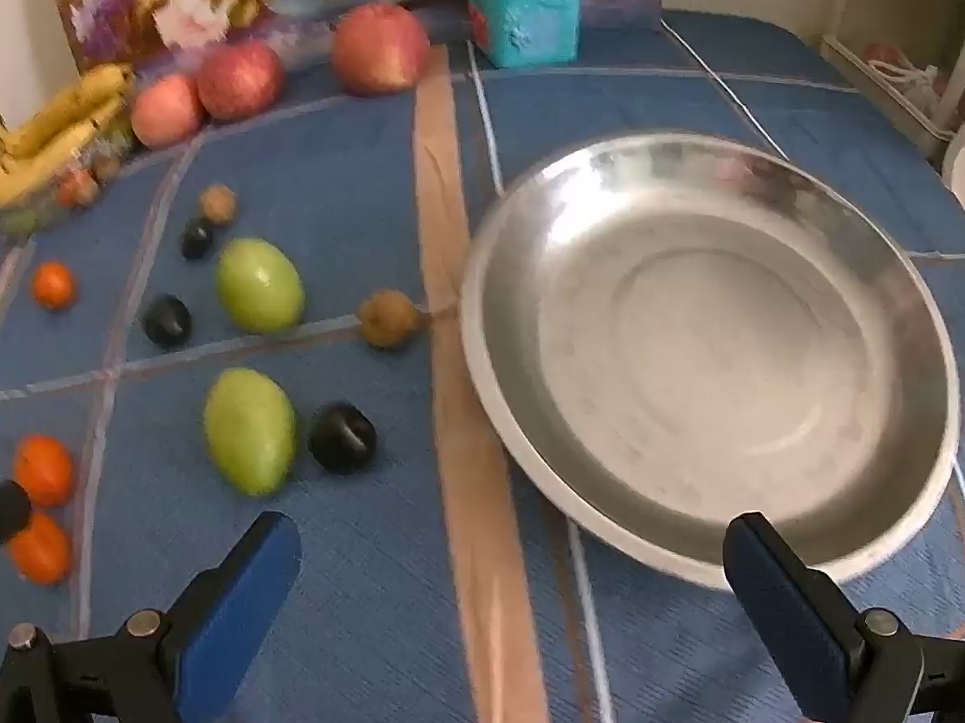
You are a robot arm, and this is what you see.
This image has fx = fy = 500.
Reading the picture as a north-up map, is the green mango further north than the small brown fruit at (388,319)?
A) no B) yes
A)
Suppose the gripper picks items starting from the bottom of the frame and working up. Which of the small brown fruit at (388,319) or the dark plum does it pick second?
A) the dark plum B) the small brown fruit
B)
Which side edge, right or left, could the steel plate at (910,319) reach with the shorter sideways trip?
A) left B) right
B)
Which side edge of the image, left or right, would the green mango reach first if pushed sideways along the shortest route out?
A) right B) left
B)
